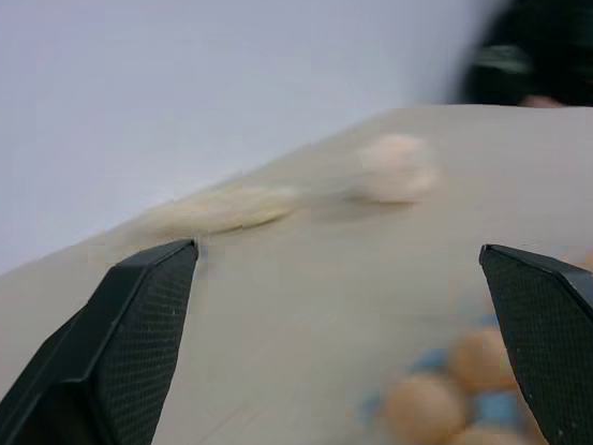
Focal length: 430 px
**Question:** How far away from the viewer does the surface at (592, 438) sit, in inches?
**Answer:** 2.5

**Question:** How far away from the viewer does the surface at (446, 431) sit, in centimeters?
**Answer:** 18.7

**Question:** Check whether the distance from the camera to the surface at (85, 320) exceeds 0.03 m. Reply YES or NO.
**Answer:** YES

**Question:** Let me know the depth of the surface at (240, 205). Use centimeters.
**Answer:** 52.9

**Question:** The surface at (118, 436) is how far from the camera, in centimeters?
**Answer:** 6.3

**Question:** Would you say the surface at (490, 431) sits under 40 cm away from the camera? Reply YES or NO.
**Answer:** YES

